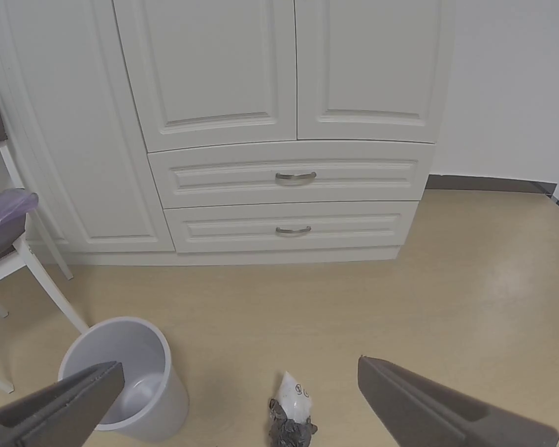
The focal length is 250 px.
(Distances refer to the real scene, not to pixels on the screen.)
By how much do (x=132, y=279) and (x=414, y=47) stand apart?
111.1cm

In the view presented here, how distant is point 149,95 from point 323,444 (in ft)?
2.969

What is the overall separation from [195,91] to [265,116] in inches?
7.05

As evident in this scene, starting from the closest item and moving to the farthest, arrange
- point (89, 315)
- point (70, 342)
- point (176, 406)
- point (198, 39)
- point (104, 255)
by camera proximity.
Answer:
point (176, 406) → point (198, 39) → point (70, 342) → point (89, 315) → point (104, 255)

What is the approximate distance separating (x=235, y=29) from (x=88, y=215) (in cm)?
72.6

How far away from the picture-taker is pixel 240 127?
1.990 ft

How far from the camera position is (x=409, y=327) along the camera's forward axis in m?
0.701

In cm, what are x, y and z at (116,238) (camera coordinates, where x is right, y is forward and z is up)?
(-57.1, 78.3, -4.7)

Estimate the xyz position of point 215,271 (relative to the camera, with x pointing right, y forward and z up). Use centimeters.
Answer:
(-22.5, 87.7, -17.2)

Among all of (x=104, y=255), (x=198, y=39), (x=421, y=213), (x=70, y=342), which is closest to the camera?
(x=198, y=39)

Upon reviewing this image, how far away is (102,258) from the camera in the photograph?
2.750ft

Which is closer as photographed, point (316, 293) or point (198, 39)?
point (198, 39)

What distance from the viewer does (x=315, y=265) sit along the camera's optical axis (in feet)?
2.986

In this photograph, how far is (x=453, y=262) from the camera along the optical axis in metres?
0.924

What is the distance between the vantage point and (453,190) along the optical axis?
1.413 m

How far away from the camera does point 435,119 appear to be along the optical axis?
622 mm

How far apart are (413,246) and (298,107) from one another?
2.424ft

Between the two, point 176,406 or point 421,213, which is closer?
point 176,406

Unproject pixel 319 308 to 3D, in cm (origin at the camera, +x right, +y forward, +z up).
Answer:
(12.6, 76.0, -25.6)

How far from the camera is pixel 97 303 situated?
0.722 m

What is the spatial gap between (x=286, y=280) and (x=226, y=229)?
26.7 cm

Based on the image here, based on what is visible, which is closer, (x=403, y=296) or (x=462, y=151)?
(x=403, y=296)

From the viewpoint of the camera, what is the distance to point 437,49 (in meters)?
0.518
